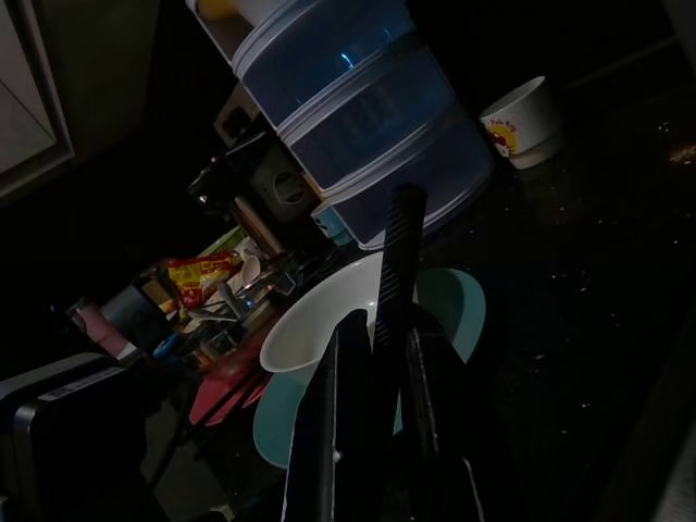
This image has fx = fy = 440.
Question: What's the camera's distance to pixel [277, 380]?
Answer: 40.6 cm

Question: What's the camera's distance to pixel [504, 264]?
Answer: 37.2 cm

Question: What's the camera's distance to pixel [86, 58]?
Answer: 95.0 cm

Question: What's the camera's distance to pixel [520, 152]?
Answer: 53.9 cm

